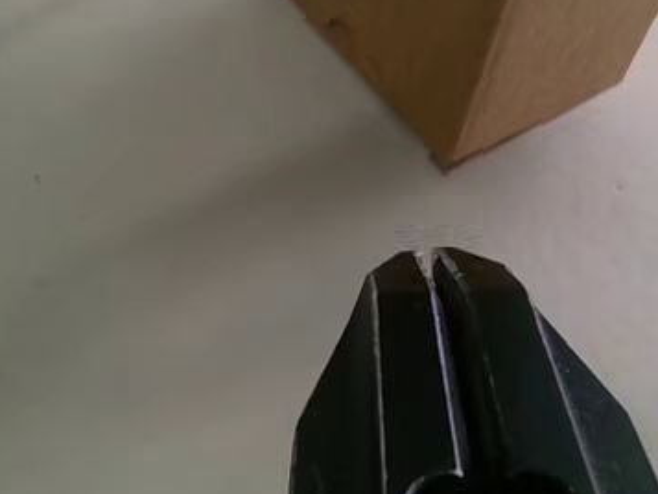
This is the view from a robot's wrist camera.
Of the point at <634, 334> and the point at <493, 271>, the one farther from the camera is the point at <634, 334>.
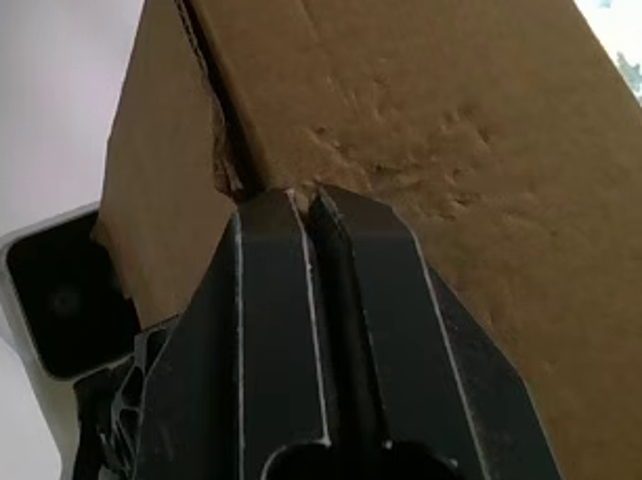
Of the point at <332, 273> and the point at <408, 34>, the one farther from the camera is the point at <408, 34>.
